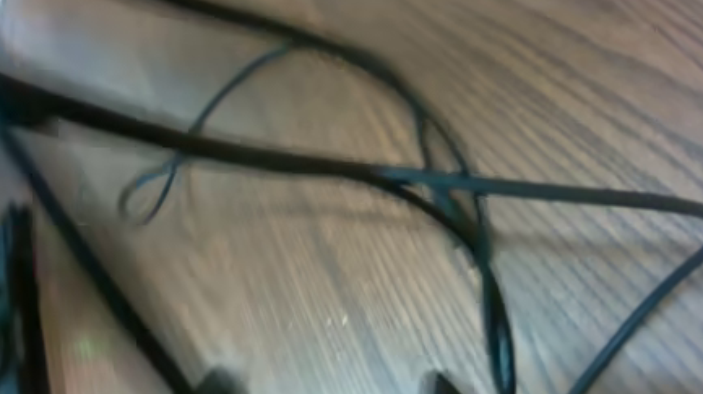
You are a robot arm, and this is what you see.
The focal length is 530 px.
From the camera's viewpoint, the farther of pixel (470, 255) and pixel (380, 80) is pixel (380, 80).
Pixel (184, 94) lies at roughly 43.1 cm from the camera.
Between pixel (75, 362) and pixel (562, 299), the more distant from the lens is pixel (75, 362).
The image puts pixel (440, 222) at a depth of 27.3 cm.
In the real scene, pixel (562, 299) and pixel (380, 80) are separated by 16.3 cm, point to point.
